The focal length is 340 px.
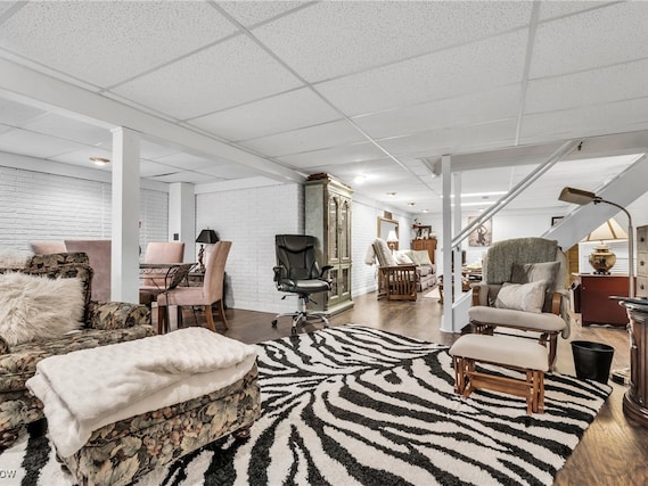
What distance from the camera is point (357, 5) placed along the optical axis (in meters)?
1.66

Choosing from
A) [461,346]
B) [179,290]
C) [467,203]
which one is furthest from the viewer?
[467,203]

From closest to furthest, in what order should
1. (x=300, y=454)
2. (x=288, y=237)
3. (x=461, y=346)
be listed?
(x=300, y=454), (x=461, y=346), (x=288, y=237)

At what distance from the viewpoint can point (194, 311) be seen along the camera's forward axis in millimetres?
4775

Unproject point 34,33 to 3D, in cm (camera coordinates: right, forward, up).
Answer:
(-162, 185, 117)

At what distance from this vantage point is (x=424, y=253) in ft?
30.0

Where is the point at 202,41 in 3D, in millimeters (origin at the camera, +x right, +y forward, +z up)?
(-706, 1934, 1166)

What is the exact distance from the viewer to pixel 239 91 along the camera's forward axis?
2553 millimetres

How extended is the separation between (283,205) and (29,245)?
3.40 m

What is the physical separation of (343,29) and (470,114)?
1693 mm

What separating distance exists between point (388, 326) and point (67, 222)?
4759 millimetres

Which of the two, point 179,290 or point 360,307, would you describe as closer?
point 179,290

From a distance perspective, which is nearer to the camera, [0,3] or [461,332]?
[0,3]

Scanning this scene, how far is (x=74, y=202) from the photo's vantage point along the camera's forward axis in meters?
4.86

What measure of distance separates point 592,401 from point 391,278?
4.53m

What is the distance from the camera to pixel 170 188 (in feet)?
20.2

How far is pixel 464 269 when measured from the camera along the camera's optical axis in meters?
7.06

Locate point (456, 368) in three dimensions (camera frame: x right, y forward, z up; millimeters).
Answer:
(896, 2312, -852)

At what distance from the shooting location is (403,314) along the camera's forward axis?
205 inches

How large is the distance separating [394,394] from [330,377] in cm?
53

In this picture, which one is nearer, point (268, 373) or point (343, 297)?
point (268, 373)

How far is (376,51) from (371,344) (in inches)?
105

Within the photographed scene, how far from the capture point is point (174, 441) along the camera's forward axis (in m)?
1.41
